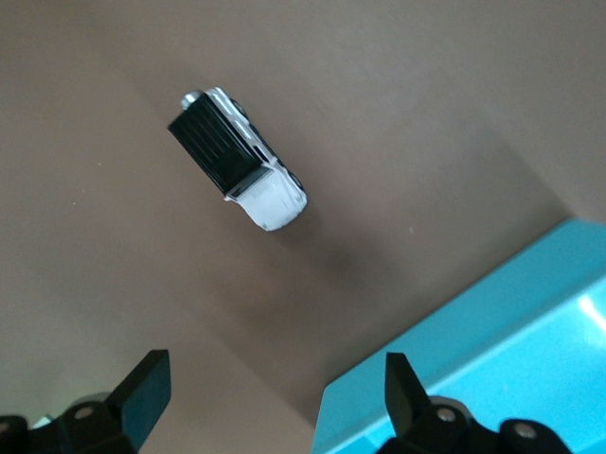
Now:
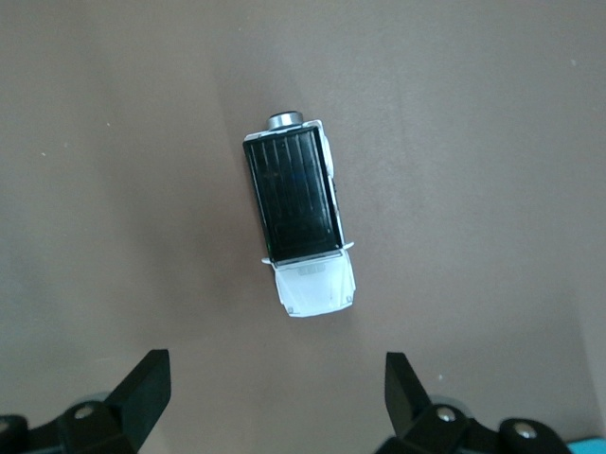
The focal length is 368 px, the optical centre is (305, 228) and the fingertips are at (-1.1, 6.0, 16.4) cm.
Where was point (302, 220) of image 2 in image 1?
[227, 157]
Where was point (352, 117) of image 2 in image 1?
[240, 72]
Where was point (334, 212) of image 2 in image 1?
[246, 142]
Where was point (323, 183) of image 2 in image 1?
[228, 127]
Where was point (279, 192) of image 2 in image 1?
[203, 146]
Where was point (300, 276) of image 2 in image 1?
[256, 199]
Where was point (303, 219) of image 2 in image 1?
[227, 156]
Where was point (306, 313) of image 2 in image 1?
[277, 224]
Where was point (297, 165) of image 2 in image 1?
[206, 123]
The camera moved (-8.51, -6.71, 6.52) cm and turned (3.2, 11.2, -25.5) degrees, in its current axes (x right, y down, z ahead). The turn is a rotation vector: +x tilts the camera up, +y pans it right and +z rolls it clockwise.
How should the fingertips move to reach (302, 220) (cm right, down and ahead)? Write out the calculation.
Same point in image 1: (227, 157)
Lens distortion: small
Without the rotation = (227, 157) rotated by (-3.2, -11.2, 25.5) degrees = (188, 130)
Shift in x = 188 - 302 = -114 px
Pixels from centre = 188 - 305 = -117 px
Depth = (focal length * move right - pixels from centre * move ahead) / shift = (368 * (-8.51) - (-117) * 6.52) / (-114) = (-3131.68 - (-762.84)) / (-114) = -2368.84 / (-114) = 20.8 cm
Right of the camera = (x - centre x) * depth / focal length = (302 - 305) * 20.8 / 368 = -0.2 cm
Down from the camera = (y - centre y) * depth / focal length = (220 - 228) * 20.8 / 368 = -0.5 cm
From the fingertips = (right, down, depth) - fingertips = (-0.2, -0.5, 20.8) - (-1.1, 6.0, 16.4) = (0.9, -6.5, 4.4) cm
Between the fingers? no
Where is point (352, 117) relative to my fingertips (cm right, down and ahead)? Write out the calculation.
Same point in image 1: (240, 72)
Lens distortion: small
Without the rotation = (240, 72) rotated by (-3.2, -11.2, 25.5) degrees = (239, 62)
Shift in x = 239 - 352 = -113 px
Pixels from centre = 239 - 305 = -66 px
Depth = (focal length * move right - pixels from centre * move ahead) / shift = (368 * (-8.51) - (-66) * 6.52) / (-113) = (-3131.68 - (-430.32)) / (-113) = -2701.36 / (-113) = 23.9 cm
Right of the camera = (x - centre x) * depth / focal length = (352 - 305) * 23.9 / 368 = 3.1 cm
Down from the camera = (y - centre y) * depth / focal length = (117 - 228) * 23.9 / 368 = -7.2 cm
From the fingertips = (right, down, depth) - fingertips = (3.1, -7.2, 23.9) - (-1.1, 6.0, 16.4) = (4.2, -13.2, 7.5) cm
Between the fingers? no
